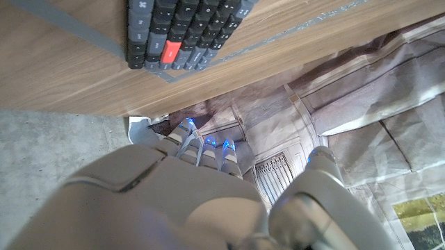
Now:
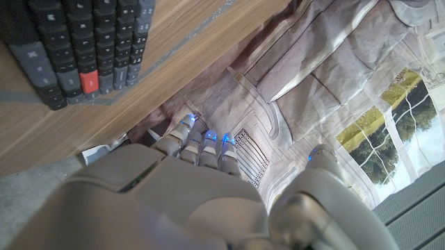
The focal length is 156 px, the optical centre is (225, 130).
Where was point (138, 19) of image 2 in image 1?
[242, 2]
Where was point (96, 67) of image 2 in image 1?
[182, 40]
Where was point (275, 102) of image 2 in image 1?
[326, 138]
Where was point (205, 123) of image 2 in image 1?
[243, 132]
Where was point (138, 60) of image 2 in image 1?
[219, 46]
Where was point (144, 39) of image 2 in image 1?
[236, 25]
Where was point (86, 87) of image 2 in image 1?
[164, 57]
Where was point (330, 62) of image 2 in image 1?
[410, 117]
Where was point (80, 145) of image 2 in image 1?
[130, 110]
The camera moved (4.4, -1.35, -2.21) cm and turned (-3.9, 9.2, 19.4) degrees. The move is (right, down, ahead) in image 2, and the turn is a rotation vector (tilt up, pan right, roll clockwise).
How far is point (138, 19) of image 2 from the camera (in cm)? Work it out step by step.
In image 1: (242, 2)
Lens distortion: small, but non-square pixels can throw off triangulation
Estimated depth ~ 16.2 cm
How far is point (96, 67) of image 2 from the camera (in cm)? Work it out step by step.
In image 1: (182, 40)
Lens distortion: small, but non-square pixels can throw off triangulation
Estimated depth ~ 18.8 cm
